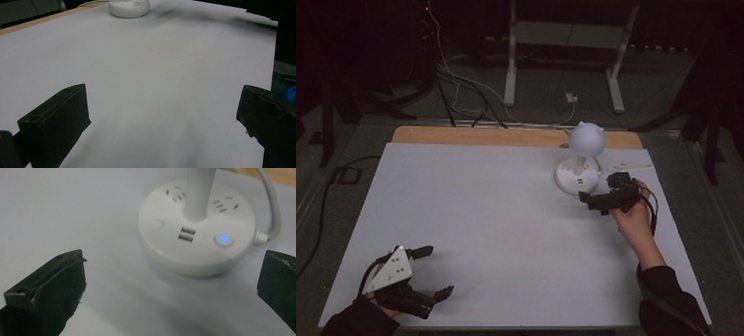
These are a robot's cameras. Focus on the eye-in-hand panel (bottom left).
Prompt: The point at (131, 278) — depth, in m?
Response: Approx. 0.183 m.

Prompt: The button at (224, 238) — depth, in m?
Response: Approx. 0.159 m.

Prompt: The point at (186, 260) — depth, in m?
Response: Approx. 0.154 m.

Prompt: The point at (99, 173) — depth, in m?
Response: Approx. 0.278 m.

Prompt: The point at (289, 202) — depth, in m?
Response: Approx. 0.212 m.

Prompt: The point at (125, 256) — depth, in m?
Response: Approx. 0.196 m.

